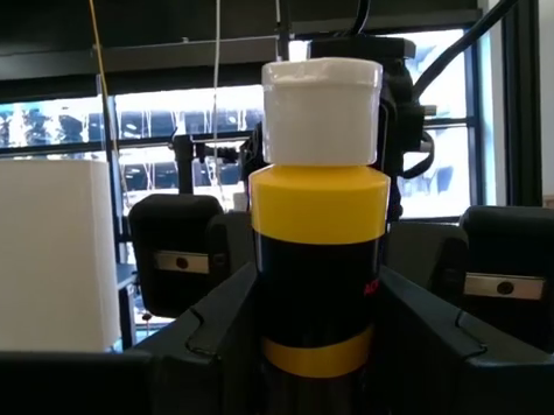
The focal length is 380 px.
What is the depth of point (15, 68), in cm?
299.7
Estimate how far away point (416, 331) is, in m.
0.071
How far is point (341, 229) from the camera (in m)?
0.078
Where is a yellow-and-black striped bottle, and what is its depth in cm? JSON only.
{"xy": [317, 192], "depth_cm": 7.6}
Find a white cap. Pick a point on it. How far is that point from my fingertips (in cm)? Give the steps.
Where the fingertips would meet: pixel (311, 279), depth ≈ 11.0 cm
White cap: pixel (321, 122), depth ≈ 7.6 cm
Ahead = object depth - fingertip depth = 7.6 - 11.0 = -3.4 cm
Right of the fingertips ≈ -0.1 cm
Down from the fingertips ≈ -3.7 cm
Distance = √(ahead² + right² + down²) = √((-3.4)² + (-0.1)² + (-3.7)²) = 5.0 cm
